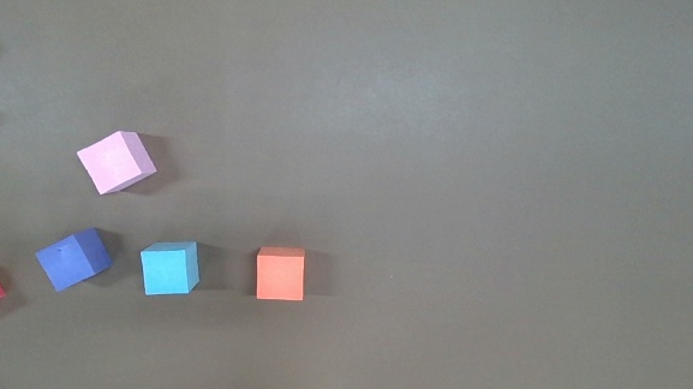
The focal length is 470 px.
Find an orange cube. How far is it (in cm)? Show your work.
Location: (280, 264)
Edges: (257, 273), (302, 274)
Size in pixels = √((302 - 257)² + (274 - 273)²) = 45 px
Physical size ≈ 6.0 cm
Depth = focal length · physical size / size in pixels = 470 · 6.0 / 45 = 62.7 cm
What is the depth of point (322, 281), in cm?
67.8
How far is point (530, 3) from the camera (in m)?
0.608
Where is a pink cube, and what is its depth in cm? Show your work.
Location: (118, 162)
Edges: (90, 175), (144, 148)
Size in pixels = √((144 - 90)² + (175 - 148)²) = 60 px
Physical size ≈ 7.6 cm
Depth = focal length · physical size / size in pixels = 470 · 7.6 / 60 = 59.5 cm
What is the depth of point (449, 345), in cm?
69.6
